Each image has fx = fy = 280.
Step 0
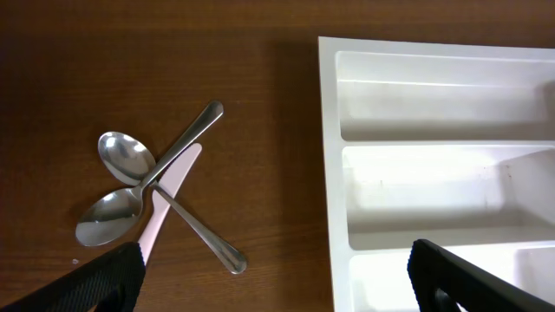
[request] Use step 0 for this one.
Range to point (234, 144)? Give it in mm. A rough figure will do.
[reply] 310
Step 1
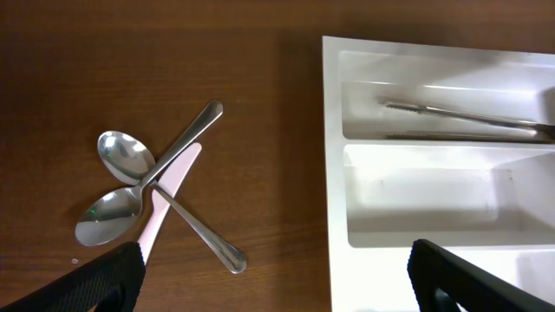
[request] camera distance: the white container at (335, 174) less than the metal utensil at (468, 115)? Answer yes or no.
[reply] yes
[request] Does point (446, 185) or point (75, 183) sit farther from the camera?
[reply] point (446, 185)
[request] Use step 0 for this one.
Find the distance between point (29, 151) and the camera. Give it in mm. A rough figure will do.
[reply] 285
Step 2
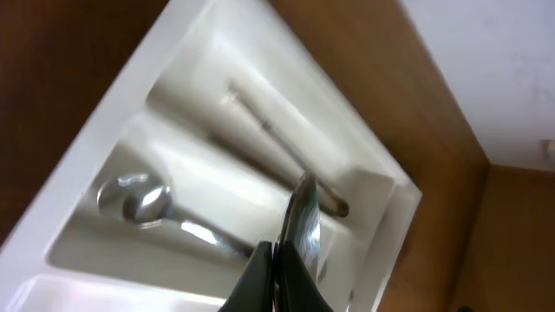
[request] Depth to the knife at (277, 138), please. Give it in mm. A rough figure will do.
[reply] 300
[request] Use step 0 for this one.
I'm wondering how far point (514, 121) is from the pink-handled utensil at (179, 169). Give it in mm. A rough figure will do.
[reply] 414
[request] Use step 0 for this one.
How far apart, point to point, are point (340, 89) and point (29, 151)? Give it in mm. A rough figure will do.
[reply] 343
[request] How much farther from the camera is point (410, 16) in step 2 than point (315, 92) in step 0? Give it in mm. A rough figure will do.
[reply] 105
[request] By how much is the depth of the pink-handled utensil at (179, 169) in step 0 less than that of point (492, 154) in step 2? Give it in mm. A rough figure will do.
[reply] 495
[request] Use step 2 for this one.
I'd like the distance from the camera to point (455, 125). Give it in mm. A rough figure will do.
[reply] 635
